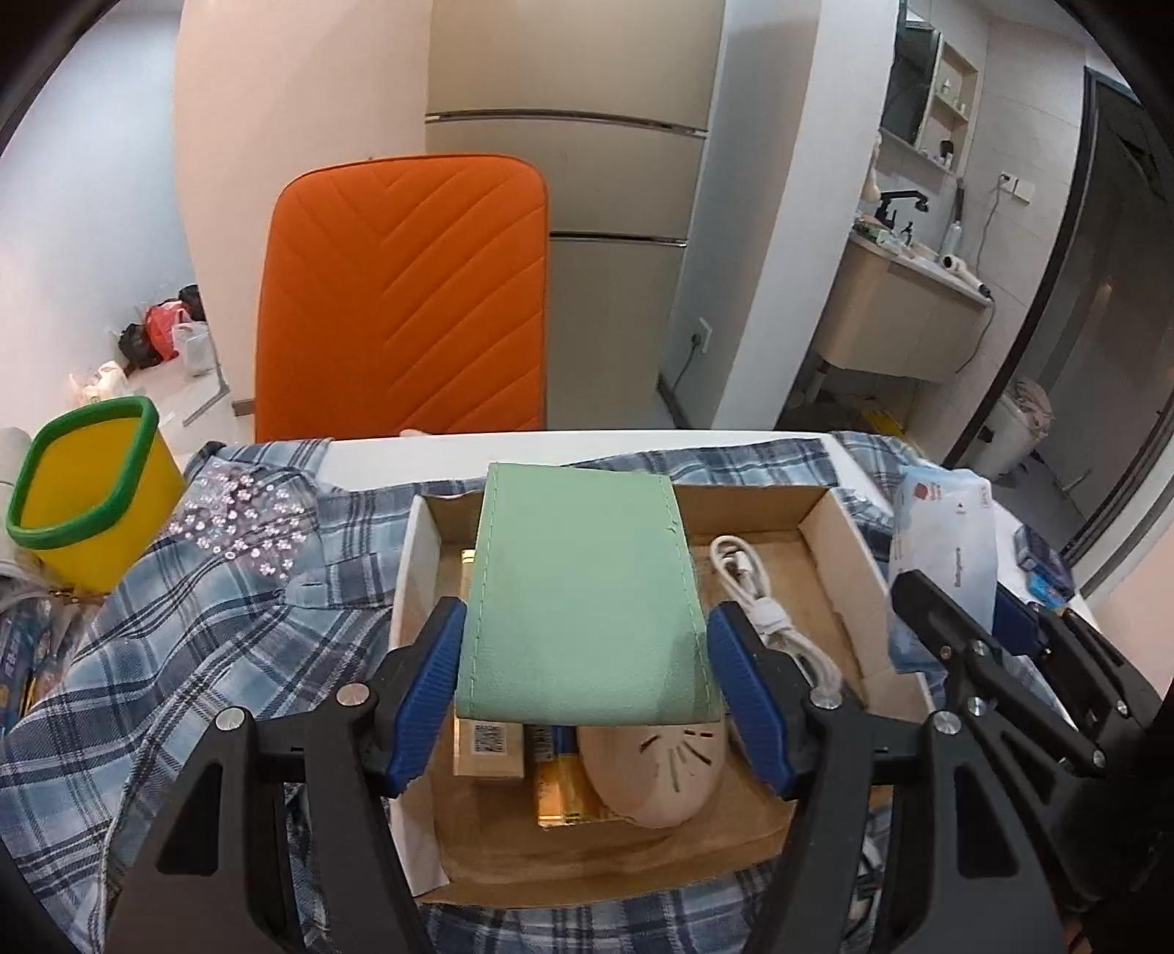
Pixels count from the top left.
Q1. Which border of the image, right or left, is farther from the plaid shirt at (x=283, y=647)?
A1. right

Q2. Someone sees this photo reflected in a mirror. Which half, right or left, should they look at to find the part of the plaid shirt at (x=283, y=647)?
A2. right

